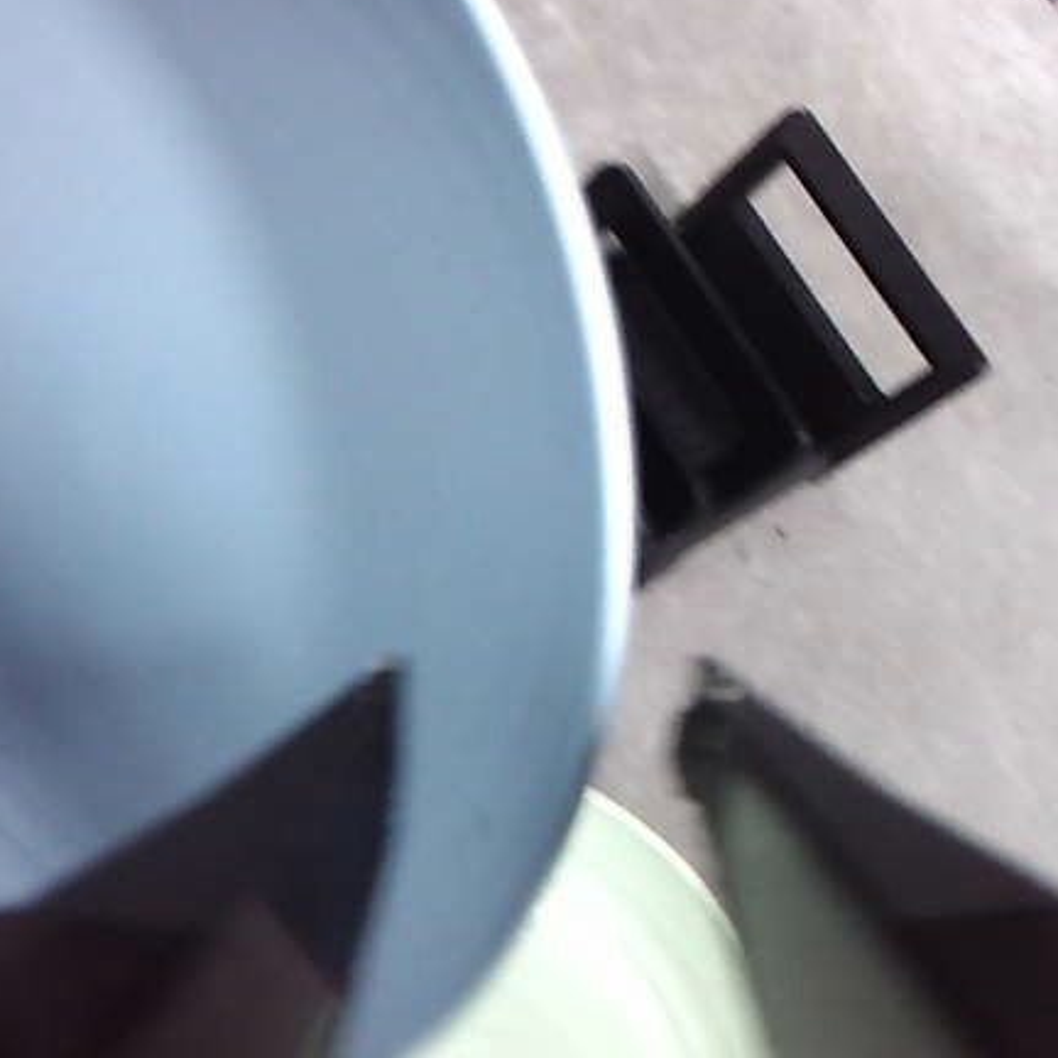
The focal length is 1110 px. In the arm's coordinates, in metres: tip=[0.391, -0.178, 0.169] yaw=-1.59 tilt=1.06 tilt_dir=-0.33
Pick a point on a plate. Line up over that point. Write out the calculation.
Plate: pixel (189, 366)
Going straight down, the gripper lands at: (546, 696)
Error right in the picture ≈ -0.045 m
Error up in the picture ≈ 0.058 m
Picture right, in the arm's axes = (cos(yaw), sin(yaw)) = (cos(-1.59), sin(-1.59)) = (-0.019, -1.000)
Picture up, in the arm's axes = (-sin(yaw), cos(yaw)) = (1.000, -0.019)
Move = error right * picture right + error up * picture up = -0.045 * (-0.019, -1.000) + 0.058 * (1.000, -0.019) = (0.059, 0.044) m
Target = tip + move = (0.391, -0.178) + (0.059, 0.044) = (0.450, -0.134) m
Length of the move = sqrt(0.059^2 + 0.044^2) = 0.074 m
Lined up to begin with (within 0.02 m)? 0.074 >= 0.02, so no
